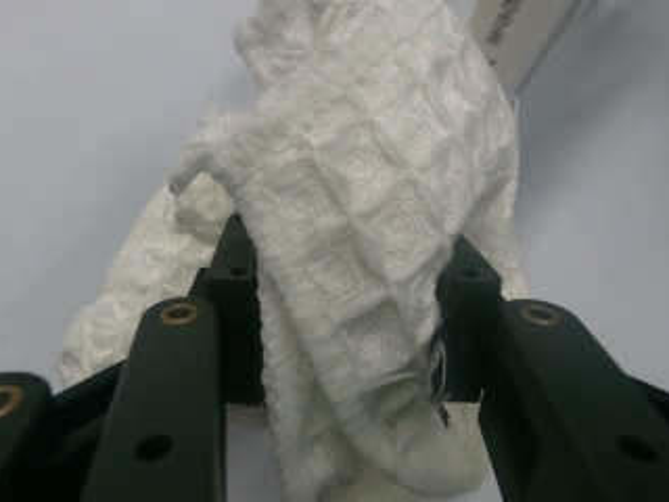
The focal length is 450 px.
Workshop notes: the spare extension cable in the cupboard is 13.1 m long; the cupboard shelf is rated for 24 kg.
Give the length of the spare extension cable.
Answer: 13.1 m
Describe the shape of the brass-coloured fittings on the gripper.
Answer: They are round rings.
In this picture, how far from the camera is the bunched white waffle cloth near (375,229)?
Answer: 79 mm
Please give distance of pixel (592,371) from pixel (65,36).
Answer: 249 mm
Where along the depth axis is pixel (481,373), counting from the camera?
Answer: 83 mm
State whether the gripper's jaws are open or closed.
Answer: Partly open, with cloth between them.
What's the depth of pixel (592,371) in this frame?
Answer: 64 mm
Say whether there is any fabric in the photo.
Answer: Yes, there is.
